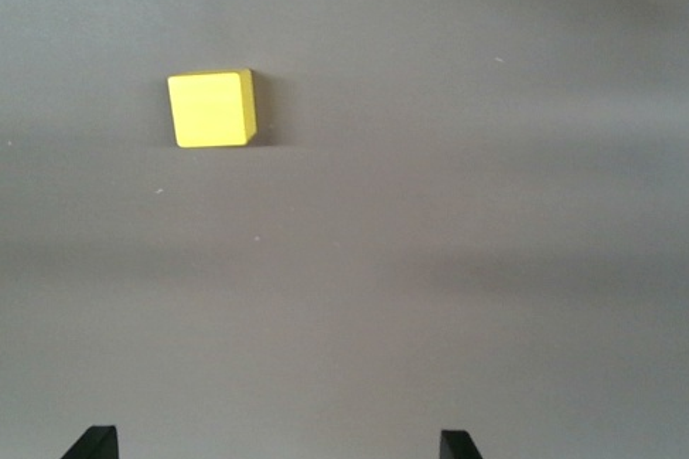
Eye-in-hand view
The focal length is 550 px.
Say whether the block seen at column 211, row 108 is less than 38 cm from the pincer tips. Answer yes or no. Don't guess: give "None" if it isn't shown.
Yes.

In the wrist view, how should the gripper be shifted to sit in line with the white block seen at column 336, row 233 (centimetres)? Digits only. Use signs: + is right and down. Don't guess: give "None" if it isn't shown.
None

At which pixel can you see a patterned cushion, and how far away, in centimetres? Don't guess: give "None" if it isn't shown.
None

